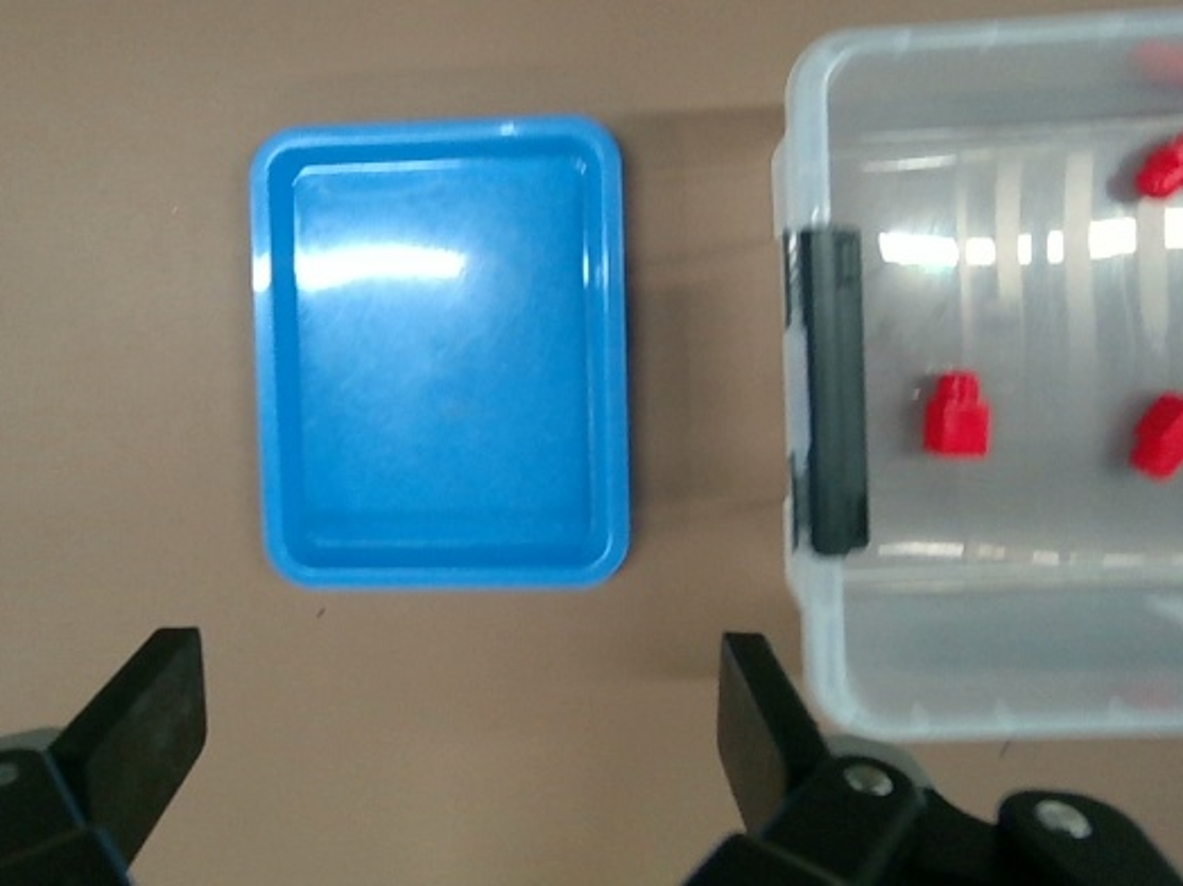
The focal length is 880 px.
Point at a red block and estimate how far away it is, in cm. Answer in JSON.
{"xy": [957, 417], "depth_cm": 59.6}
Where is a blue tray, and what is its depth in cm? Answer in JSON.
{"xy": [442, 258], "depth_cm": 64.8}
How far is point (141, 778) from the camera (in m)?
0.13
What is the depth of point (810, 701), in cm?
63.5
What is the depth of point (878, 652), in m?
0.56
